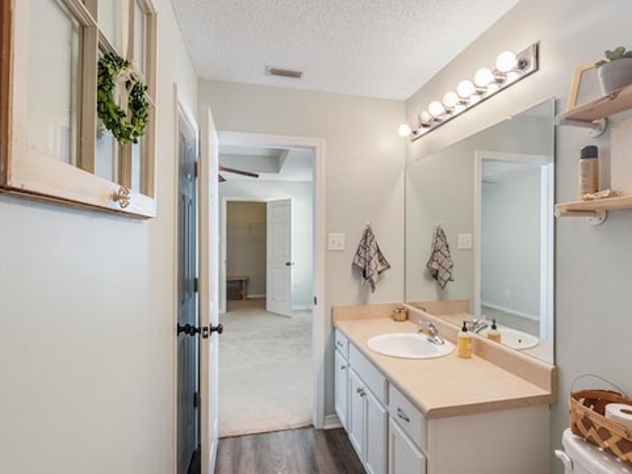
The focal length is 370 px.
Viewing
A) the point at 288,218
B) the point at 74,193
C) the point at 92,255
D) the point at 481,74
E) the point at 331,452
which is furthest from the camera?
the point at 288,218

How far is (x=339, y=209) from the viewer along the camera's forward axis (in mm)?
2682

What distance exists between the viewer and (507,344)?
1696 millimetres

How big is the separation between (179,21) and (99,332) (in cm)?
164

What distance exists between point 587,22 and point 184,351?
7.85ft

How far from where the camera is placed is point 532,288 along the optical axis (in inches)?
63.3

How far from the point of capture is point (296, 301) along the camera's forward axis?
22.5ft

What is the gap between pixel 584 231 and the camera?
1.31 metres

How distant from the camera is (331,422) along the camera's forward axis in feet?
8.73

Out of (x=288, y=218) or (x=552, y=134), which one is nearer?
(x=552, y=134)

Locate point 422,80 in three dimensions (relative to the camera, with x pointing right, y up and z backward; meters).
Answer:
(0.72, 1.04, -2.47)

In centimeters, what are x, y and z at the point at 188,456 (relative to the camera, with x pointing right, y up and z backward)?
(-77, -134, -229)

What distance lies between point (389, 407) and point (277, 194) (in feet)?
18.0

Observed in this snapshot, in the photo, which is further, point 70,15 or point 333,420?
point 333,420

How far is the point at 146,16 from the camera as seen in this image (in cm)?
138

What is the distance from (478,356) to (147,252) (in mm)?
1579

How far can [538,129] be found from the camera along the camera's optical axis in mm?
1524

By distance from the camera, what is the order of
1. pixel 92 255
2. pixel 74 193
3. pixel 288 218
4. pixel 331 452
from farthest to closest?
pixel 288 218
pixel 331 452
pixel 92 255
pixel 74 193

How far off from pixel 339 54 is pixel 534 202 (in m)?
1.35

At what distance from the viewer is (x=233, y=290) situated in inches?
321

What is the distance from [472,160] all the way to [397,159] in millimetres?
807

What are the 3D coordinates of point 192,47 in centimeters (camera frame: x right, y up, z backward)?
(-68, 106, -217)

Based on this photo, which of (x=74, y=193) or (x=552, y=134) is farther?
(x=552, y=134)
